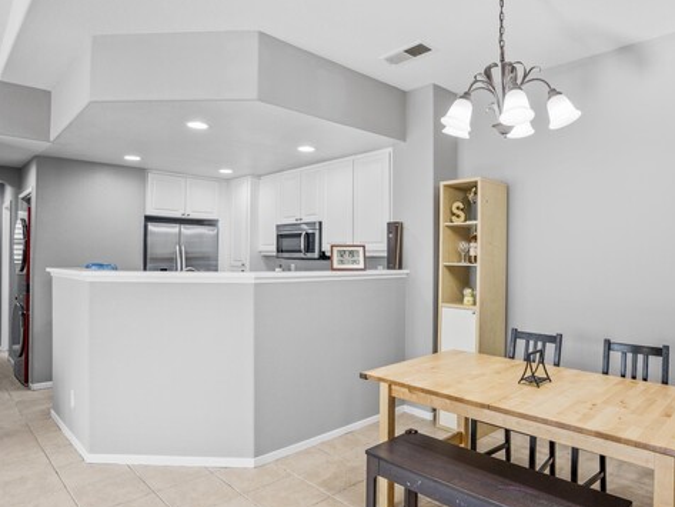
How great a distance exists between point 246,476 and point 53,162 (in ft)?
12.9

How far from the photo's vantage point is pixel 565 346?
3.43 metres

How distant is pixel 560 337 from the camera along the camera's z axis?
2658 mm

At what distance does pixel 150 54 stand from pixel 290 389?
95.6 inches

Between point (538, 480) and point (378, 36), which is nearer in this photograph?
point (538, 480)

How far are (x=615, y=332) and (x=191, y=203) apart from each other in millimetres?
4783

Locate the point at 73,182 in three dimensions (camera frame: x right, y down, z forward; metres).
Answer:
(-2.78, -0.75, 5.12)

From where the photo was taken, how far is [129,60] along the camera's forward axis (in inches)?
126

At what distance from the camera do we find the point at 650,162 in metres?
3.05

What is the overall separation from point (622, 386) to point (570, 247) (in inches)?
56.1

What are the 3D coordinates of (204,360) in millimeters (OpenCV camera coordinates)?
(-861, 702, 3090)

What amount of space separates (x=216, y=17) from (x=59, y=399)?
3.14m

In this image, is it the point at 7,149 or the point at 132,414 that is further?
the point at 7,149

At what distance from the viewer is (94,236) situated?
5243 millimetres

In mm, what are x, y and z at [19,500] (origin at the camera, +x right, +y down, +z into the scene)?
(-1772, 1382, 2674)

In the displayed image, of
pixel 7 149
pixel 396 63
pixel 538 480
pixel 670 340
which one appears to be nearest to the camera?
pixel 538 480

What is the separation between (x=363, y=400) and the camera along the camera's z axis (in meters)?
3.74

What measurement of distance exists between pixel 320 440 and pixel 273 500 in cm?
83

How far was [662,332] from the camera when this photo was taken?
298 cm

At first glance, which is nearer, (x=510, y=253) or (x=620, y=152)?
(x=620, y=152)

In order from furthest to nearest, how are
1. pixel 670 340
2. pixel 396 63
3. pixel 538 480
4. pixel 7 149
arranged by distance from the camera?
pixel 7 149
pixel 396 63
pixel 670 340
pixel 538 480

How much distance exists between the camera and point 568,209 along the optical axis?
344 cm

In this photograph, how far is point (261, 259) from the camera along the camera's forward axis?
19.4 ft
